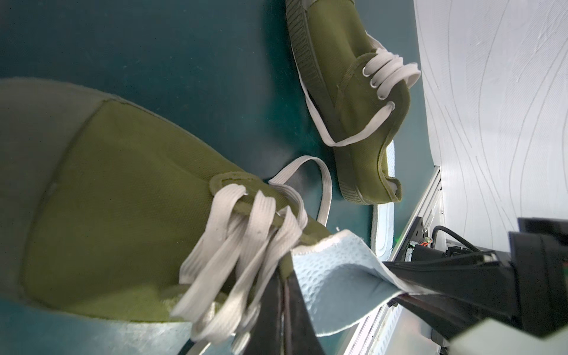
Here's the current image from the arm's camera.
Input: What's the camera depth reading for pixel (199, 32)?
Output: 148 millimetres
Input: How much distance lies between pixel (357, 182) and pixel (428, 300), point to point?
Output: 116 millimetres
Input: Depth to pixel (260, 322), please.
Output: 66 millimetres
